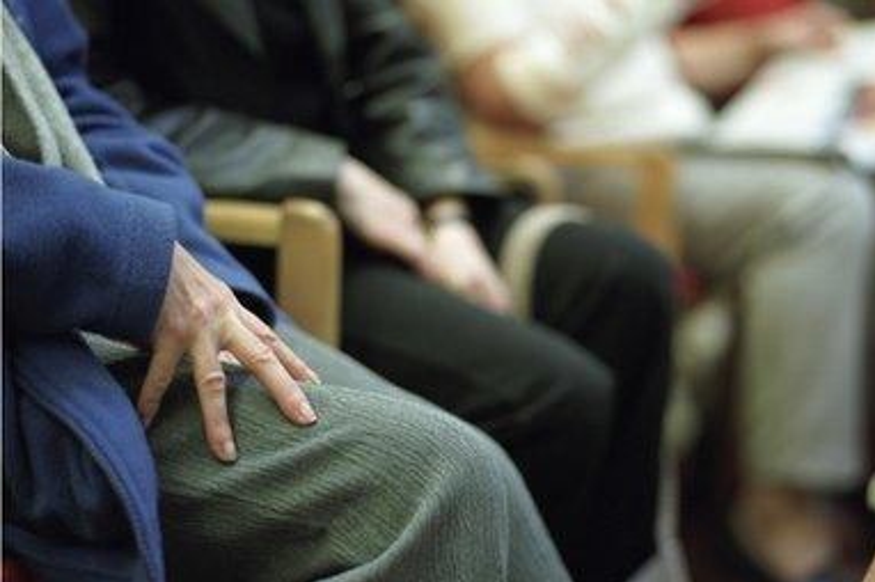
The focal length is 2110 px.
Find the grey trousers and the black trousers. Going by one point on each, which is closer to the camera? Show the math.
Grey trousers: at (805, 296), depth: about 327.5 cm
Black trousers: at (546, 379), depth: about 244.3 cm
Depths: 244.3 < 327.5
Closer: black trousers
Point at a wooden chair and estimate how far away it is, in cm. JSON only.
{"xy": [596, 156], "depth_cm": 319.5}
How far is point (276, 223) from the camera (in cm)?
236.9
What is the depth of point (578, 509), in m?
2.501
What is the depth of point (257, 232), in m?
2.378
